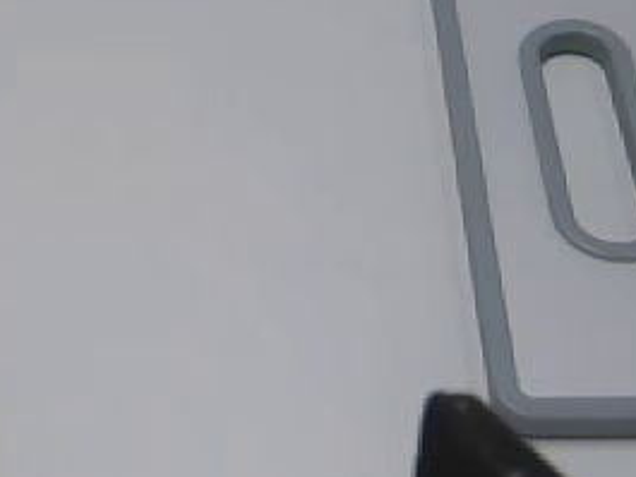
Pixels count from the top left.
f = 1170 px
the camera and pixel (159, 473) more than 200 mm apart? Yes
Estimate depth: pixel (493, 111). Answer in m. 0.437 m
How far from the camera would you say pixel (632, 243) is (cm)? 40.0 cm
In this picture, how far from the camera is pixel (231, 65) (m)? 0.459 m
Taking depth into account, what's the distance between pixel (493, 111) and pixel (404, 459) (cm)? 14.1 cm
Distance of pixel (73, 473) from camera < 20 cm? No
